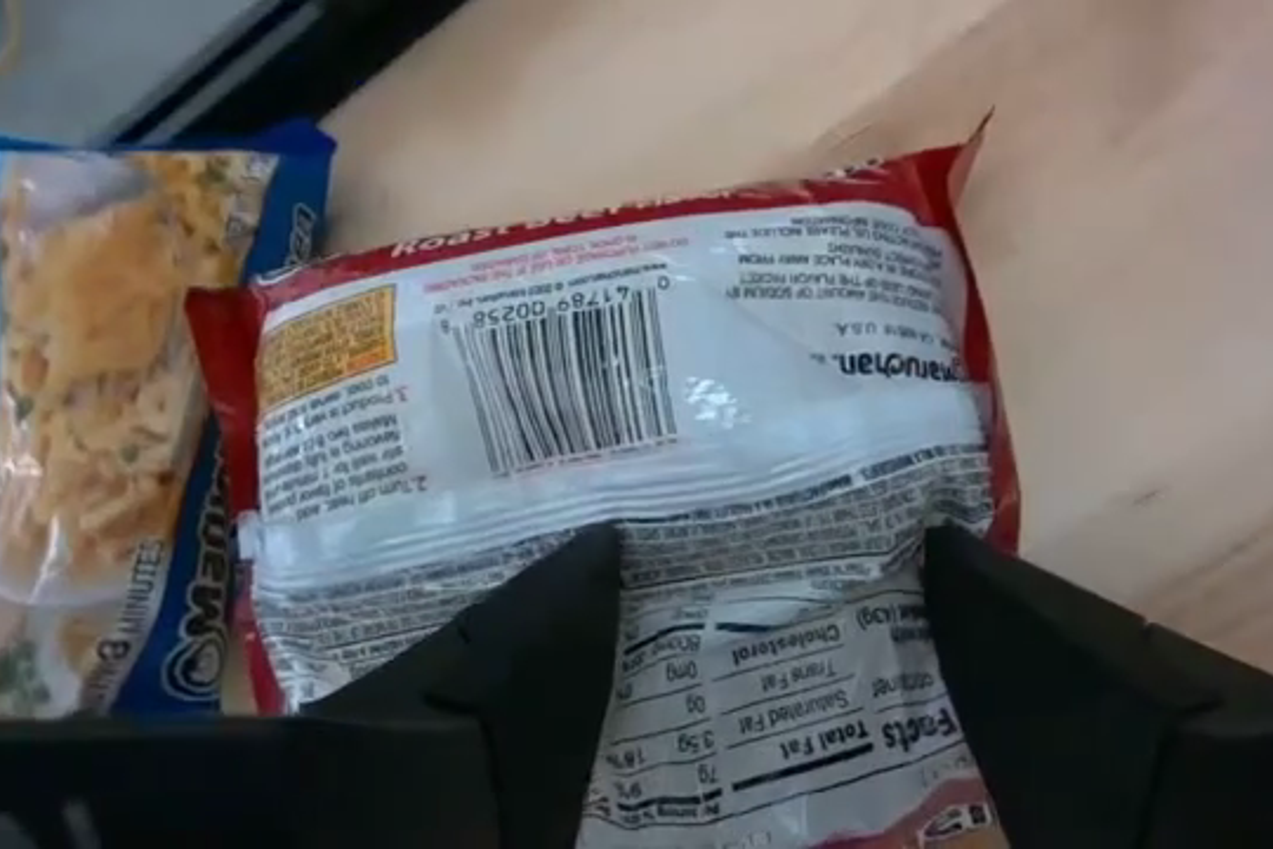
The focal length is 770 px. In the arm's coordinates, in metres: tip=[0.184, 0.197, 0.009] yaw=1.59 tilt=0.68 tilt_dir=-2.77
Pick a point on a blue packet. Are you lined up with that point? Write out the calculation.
Blue packet: at (83, 380)
Where the gripper would land if lowered vertically: (773, 565)
Offset right in the image ≈ -0.132 m
Offset up in the image ≈ 0.039 m
Image right, in the arm's axes = (cos(yaw), sin(yaw)) = (cos(1.59), sin(1.59)) = (-0.019, 1.000)
Image up, in the arm's axes = (-sin(yaw), cos(yaw)) = (-1.000, -0.019)
Move = offset right × image right + offset up × image up = -0.132 × (-0.019, 1.000) + 0.039 × (-1.000, -0.019) = (-0.036, -0.133) m
New position = tip + move = (0.184, 0.197) + (-0.036, -0.133) = (0.148, 0.064) m
Distance to move = √((-0.036)² + (-0.133)²) = 0.138 m
Lined up (within 0.02 m)? 0.138 ≥ 0.02, so no
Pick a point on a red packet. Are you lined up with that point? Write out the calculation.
Red packet: at (628, 425)
Where the gripper would land if lowered vertically: (773, 565)
Offset right in the image ≈ -0.018 m
Offset up in the image ≈ 0.018 m
Image right, in the arm's axes = (cos(yaw), sin(yaw)) = (cos(1.59), sin(1.59)) = (-0.019, 1.000)
Image up, in the arm's axes = (-sin(yaw), cos(yaw)) = (-1.000, -0.019)
Move = offset right × image right + offset up × image up = -0.018 × (-0.019, 1.000) + 0.018 × (-1.000, -0.019) = (-0.018, -0.018) m
New position = tip + move = (0.184, 0.197) + (-0.018, -0.018) = (0.166, 0.179) m
Distance to move = √((-0.018)² + (-0.018)²) = 0.025 m
Lined up (within 0.02 m)? 0.025 ≥ 0.02, so no
